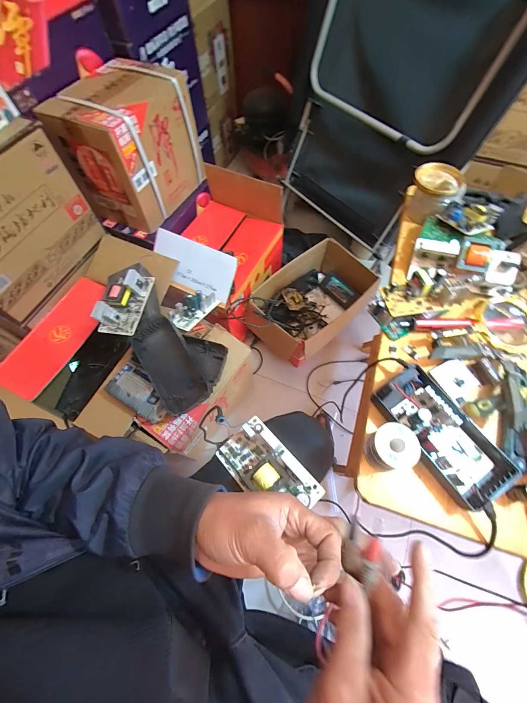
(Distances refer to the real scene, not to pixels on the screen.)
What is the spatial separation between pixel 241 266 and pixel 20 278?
1.864 feet

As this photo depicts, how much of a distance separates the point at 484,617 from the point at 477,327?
0.797 meters

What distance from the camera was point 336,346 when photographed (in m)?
1.098

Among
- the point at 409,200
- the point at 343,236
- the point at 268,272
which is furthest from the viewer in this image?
the point at 343,236

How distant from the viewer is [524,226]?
0.577 metres

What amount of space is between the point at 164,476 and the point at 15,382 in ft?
2.352

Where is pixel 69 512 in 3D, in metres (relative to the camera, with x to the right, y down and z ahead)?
(-0.174, 0.144, 0.263)

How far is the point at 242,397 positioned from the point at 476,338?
0.660 metres

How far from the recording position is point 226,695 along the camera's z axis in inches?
15.02

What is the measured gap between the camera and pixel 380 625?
220 millimetres

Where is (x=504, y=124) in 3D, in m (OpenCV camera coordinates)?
(0.790, -0.742, 0.960)

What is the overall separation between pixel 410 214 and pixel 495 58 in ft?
1.216

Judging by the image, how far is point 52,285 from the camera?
31.55 inches

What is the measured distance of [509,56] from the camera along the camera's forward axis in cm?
58.0

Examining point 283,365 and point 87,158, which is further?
point 283,365

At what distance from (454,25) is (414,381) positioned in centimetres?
94.7

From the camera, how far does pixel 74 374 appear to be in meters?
0.918

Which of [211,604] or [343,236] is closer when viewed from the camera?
[211,604]

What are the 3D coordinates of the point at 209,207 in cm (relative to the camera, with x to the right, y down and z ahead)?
(-18.6, -49.3, 100.5)

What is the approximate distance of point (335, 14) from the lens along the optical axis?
0.795m

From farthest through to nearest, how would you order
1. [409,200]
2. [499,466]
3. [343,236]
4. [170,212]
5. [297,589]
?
[343,236] > [170,212] > [409,200] > [499,466] > [297,589]

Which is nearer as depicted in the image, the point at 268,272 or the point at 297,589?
the point at 297,589

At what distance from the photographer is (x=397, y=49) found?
81.3cm
